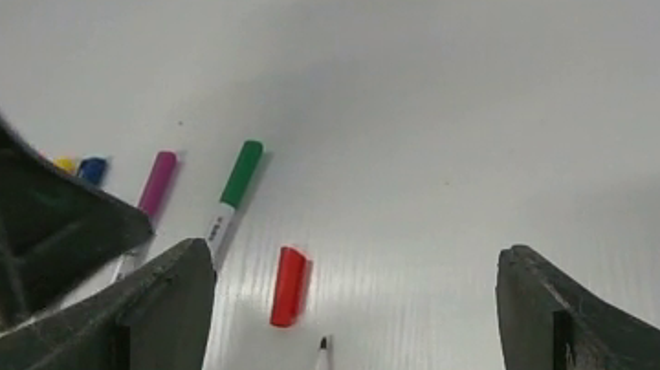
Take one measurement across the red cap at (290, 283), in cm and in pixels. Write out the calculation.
Real size ≈ 4.1 cm
Opposite edges: (284, 327), (296, 249)
Size in pixels = sqrt((296 - 284)^2 + (327 - 249)^2) = 79 px
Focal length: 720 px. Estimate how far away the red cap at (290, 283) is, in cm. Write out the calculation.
Distance = focal length * real size / size in pixels = 720 * 4.1 / 79 = 37.4 cm
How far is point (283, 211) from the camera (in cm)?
40.6
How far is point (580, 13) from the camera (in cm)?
40.4
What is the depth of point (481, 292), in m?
0.349
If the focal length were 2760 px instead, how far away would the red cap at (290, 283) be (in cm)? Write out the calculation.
Distance = focal length * real size / size in pixels = 2760 * 4.1 / 79 = 143.2 cm
